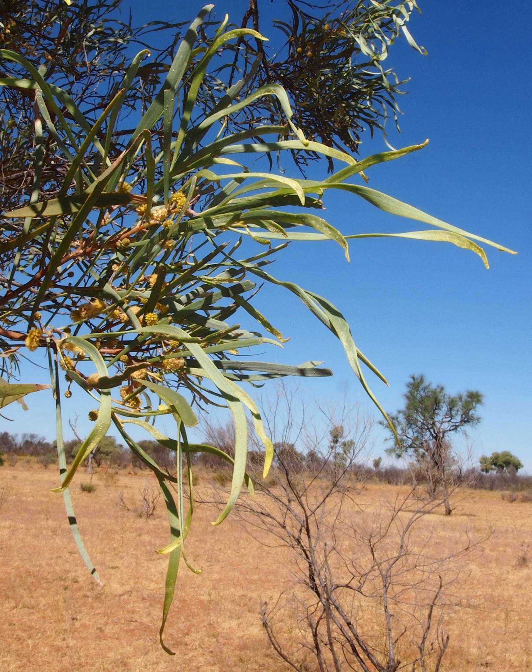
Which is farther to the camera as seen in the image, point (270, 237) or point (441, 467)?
point (441, 467)

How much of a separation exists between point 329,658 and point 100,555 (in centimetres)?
456

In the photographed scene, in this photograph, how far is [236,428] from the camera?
1.31 ft

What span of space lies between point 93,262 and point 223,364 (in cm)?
17

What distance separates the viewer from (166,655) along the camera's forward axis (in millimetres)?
5369

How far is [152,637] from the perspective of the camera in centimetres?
580

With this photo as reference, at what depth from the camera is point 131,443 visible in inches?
19.4

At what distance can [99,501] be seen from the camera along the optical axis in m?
14.0

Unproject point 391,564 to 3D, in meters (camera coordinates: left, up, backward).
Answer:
(-0.93, -1.70, -4.23)

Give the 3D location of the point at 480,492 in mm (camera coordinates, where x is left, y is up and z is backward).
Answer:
(-8886, -6462, -23554)

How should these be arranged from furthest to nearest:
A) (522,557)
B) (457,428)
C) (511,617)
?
(457,428), (522,557), (511,617)

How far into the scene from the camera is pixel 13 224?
30.6 inches

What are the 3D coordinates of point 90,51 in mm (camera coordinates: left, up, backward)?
(413, 668, -1339)

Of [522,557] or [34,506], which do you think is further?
[34,506]

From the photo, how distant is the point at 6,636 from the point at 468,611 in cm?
525

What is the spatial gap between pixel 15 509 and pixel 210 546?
4.37 m

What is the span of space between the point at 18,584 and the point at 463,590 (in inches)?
230

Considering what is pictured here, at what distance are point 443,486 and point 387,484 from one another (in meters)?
4.43

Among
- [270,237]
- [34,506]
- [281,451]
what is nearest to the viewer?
[270,237]

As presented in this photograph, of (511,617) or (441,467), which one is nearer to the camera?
(511,617)

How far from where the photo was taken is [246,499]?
18.9ft

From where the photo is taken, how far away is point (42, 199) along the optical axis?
1.07 m

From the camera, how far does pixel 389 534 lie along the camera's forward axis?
10.9 m
